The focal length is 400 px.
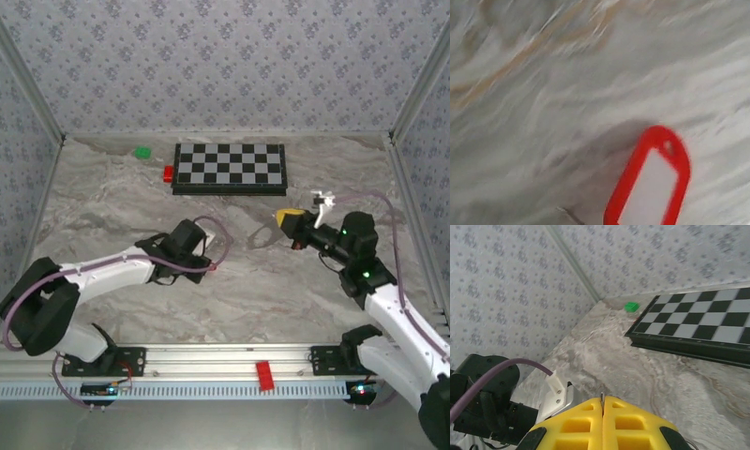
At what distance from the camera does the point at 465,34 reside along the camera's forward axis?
13.1 centimetres

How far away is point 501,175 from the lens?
0.425 ft

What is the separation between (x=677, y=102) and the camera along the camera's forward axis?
0.134 m

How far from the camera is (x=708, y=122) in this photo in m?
0.134

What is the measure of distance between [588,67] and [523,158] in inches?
1.42

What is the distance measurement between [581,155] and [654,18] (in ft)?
0.171

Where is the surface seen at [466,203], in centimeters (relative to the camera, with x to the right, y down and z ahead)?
(-4.2, 2.9, 12.8)

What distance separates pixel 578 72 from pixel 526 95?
1.9 cm

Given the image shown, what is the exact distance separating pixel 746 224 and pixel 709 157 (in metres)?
0.026

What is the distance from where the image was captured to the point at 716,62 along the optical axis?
0.135 m

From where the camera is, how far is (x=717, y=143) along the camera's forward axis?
13.4 cm

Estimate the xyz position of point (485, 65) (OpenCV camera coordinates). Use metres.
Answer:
(-0.037, -0.015, 0.131)

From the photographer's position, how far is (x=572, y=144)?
0.430ft

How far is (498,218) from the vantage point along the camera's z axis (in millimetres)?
129

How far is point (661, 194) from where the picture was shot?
12.4 centimetres

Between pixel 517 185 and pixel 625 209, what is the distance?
3.6 centimetres

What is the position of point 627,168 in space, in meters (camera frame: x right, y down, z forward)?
(0.009, 0.017, 0.124)
